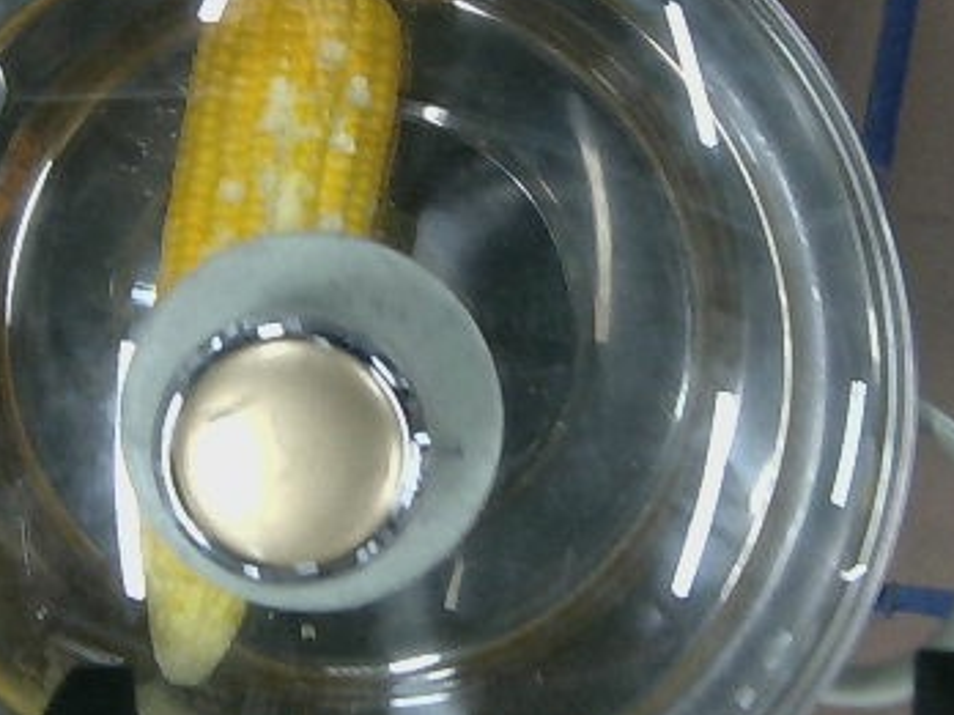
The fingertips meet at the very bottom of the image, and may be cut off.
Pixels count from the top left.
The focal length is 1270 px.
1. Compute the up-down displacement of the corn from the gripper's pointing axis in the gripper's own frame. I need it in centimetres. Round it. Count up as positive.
7
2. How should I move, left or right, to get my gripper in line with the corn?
left
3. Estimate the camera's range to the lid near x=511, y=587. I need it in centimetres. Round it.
33
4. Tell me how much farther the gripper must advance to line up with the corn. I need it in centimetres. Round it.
15
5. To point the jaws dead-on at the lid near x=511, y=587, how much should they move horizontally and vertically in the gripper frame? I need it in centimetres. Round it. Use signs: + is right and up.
(1, -5)
